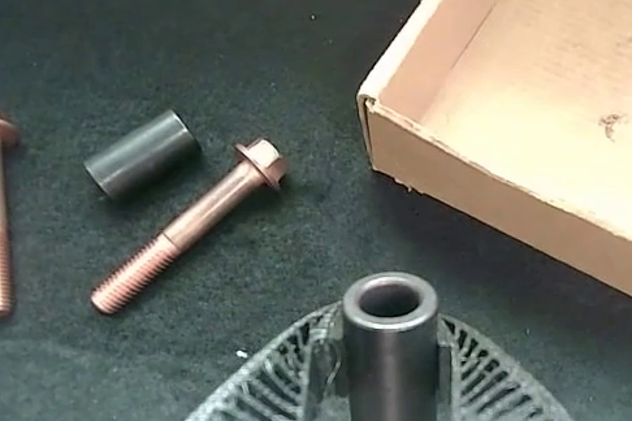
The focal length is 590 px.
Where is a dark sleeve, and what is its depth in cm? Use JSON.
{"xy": [389, 363], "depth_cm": 11.3}
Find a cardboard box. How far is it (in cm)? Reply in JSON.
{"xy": [552, 220], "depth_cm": 17.1}
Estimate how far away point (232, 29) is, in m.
0.24
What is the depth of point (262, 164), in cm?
19.2
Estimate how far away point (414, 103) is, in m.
0.20
